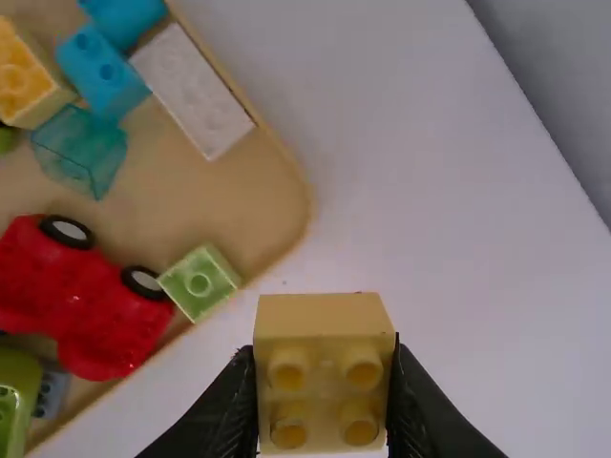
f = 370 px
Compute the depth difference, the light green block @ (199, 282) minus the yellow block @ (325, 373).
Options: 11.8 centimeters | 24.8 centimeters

11.8 centimeters

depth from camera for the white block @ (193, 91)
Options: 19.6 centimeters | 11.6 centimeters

19.6 centimeters

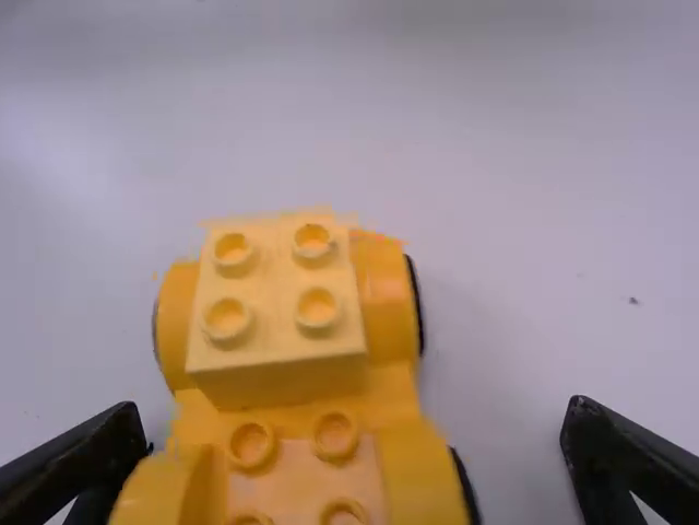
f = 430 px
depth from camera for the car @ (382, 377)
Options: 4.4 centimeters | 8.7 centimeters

8.7 centimeters

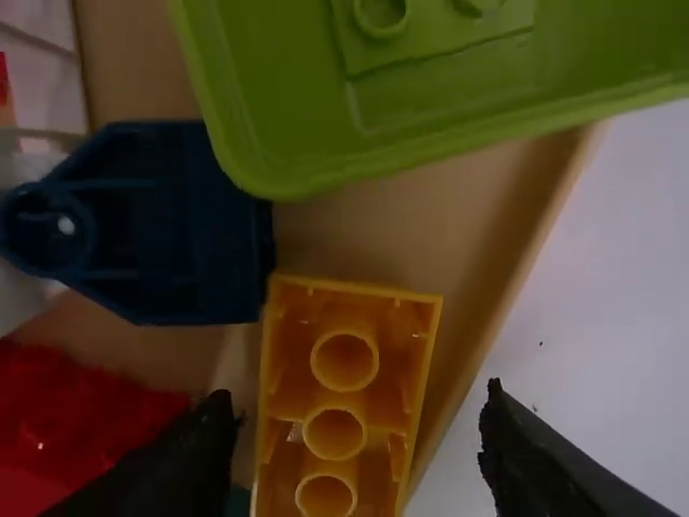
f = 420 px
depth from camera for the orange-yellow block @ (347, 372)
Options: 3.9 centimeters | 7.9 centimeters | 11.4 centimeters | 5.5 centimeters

7.9 centimeters

